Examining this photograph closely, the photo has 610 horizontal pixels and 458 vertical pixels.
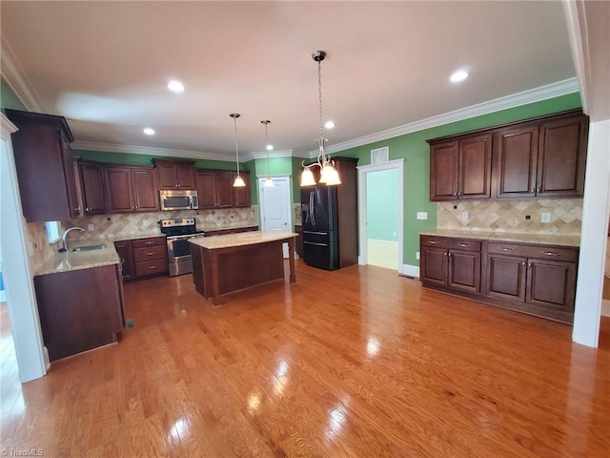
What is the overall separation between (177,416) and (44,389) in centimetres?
130

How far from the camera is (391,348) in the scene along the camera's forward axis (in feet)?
8.14

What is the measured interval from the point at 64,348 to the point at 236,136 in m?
3.88

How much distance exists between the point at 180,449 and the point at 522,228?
4409 millimetres

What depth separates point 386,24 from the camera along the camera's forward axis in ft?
6.13

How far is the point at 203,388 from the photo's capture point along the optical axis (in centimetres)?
204

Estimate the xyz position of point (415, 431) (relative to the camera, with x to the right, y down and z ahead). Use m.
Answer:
(0.70, 1.28, 1.60)

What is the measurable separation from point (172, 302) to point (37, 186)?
2142 millimetres

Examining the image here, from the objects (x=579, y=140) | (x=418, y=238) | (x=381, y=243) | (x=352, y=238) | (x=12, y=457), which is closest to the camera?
(x=12, y=457)

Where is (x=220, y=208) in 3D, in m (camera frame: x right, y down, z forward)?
(-2.08, -0.51, 6.23)

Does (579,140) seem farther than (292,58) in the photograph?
Yes

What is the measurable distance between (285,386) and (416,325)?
1.69 meters

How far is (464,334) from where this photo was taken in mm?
2674

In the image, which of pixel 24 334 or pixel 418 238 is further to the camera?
pixel 418 238

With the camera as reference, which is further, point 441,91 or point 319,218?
point 319,218

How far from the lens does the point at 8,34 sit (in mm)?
1813

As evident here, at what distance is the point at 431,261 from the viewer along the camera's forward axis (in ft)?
12.8

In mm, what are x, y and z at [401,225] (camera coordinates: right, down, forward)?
(1851, -64, 4832)

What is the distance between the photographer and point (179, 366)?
7.63ft

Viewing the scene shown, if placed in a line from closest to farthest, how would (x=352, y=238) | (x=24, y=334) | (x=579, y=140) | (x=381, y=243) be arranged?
(x=24, y=334), (x=579, y=140), (x=352, y=238), (x=381, y=243)

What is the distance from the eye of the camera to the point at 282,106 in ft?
11.1

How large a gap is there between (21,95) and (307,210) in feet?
14.1

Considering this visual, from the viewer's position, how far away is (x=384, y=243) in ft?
26.1
